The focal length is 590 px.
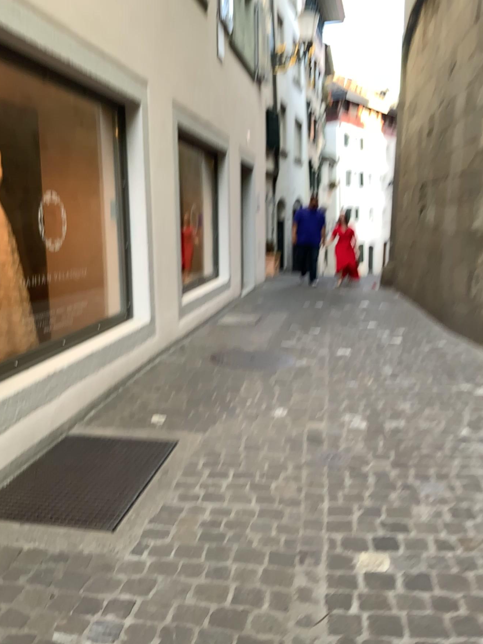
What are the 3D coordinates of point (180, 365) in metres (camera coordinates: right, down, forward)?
(-0.49, 0.35, 4.72)

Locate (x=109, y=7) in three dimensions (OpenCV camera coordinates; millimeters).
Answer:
(-870, -2065, 3799)

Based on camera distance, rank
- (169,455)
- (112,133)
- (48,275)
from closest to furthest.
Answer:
(169,455) < (48,275) < (112,133)

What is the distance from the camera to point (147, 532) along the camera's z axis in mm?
2327

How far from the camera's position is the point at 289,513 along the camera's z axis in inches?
96.8

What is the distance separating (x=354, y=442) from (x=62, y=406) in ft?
5.34

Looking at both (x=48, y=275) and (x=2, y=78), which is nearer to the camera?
(x=2, y=78)

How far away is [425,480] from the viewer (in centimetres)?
269

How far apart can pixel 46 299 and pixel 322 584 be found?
2.27 meters

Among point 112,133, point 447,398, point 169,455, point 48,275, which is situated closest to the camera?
point 169,455

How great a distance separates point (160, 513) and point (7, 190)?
2.64 metres

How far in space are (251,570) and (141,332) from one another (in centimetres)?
273

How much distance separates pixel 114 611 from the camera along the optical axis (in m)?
1.85

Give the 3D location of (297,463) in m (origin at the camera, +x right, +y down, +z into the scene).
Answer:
(0.28, 0.70, 2.93)

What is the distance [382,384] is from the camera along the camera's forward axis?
4.12 meters

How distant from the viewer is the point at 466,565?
2045 millimetres

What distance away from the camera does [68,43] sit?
10.6ft

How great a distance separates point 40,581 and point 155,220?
10.5 feet

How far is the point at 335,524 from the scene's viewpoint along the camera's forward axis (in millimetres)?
2366

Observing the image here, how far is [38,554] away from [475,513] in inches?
67.0

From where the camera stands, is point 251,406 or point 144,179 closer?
point 251,406

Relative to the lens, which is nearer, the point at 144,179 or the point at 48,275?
the point at 48,275

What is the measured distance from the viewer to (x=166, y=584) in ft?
6.39
